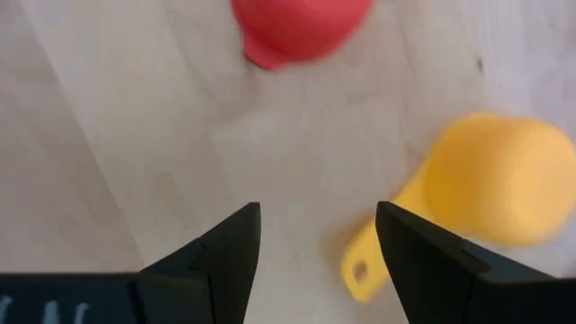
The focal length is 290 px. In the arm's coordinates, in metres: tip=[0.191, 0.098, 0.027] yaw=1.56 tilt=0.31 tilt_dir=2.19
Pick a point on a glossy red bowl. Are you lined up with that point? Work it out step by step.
Glossy red bowl: at (294, 30)
Spot straight below the gripper: (290, 187)
Gap right in the picture ≈ -0.005 m
Gap up in the picture ≈ 0.069 m
Picture right, in the arm's axes = (cos(yaw), sin(yaw)) = (cos(1.56), sin(1.56)) = (0.011, 1.000)
Picture up, in the arm's axes = (-sin(yaw), cos(yaw)) = (-1.000, 0.011)
Move = gap right × picture right + gap up × picture up = -0.005 × (0.011, 1.000) + 0.069 × (-1.000, 0.011) = (-0.069, -0.004) m
Goal = tip + move = (0.191, 0.098) + (-0.069, -0.004) = (0.122, 0.094) m
Length of the move = √((-0.069)² + (-0.004)²) = 0.069 m
Lined up (within 0.02 m)? 0.069 ≥ 0.02, so no
